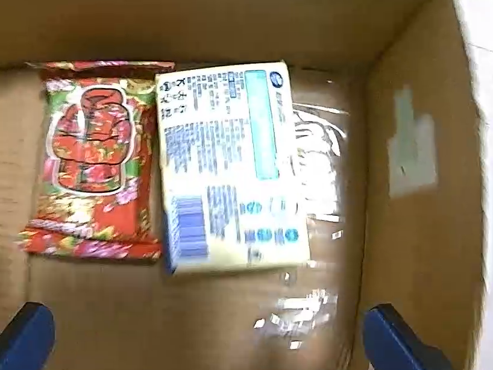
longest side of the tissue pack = 8.2 cm.
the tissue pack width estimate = 5.4 cm.
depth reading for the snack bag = 19.3 cm.
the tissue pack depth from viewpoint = 14.4 cm.
